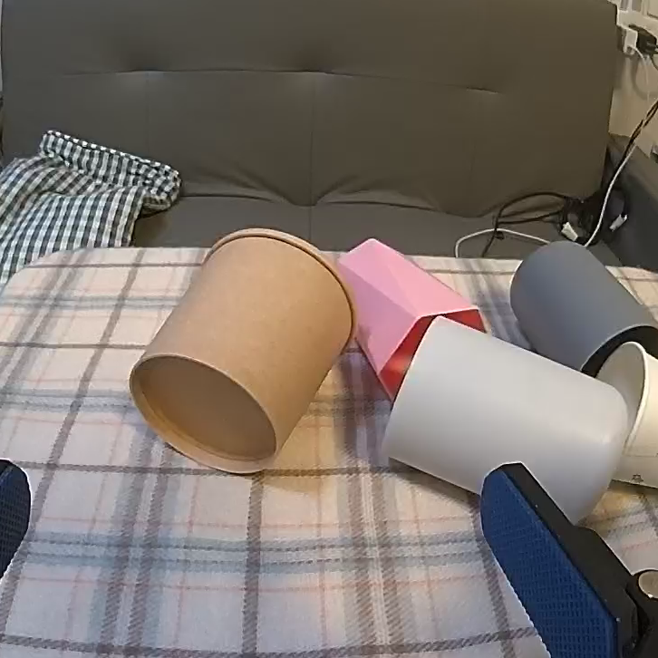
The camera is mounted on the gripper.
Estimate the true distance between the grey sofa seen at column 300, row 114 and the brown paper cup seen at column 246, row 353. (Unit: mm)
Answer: Looks like 777 mm.
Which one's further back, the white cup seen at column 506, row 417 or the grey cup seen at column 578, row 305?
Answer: The grey cup is farther.
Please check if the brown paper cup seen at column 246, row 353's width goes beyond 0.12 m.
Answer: No
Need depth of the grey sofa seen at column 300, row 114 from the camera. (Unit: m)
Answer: About 0.912 m.
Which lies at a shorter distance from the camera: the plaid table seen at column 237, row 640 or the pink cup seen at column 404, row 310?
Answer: Closer: the plaid table
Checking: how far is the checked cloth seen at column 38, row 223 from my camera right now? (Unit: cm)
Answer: Close to 75.7 cm.
